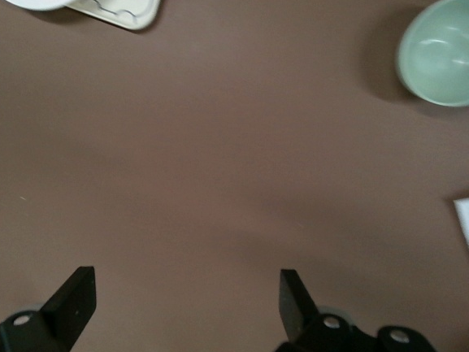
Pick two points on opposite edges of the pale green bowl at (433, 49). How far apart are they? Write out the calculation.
Actual size ≈ 11.1 cm
Edge pixels: (432, 5), (432, 102)
Size in pixels = 102 − 5 = 97 px
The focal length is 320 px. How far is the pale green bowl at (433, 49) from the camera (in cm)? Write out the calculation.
Distance = focal length × actual size ÷ size in pixels = 320 × 11.1 ÷ 97 = 36.6 cm
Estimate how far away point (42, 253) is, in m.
0.540
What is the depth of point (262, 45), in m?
0.431
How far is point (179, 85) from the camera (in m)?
0.457
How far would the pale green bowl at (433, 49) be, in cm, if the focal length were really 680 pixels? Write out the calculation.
Distance = focal length × actual size ÷ size in pixels = 680 × 11.1 ÷ 97 = 77.8 cm
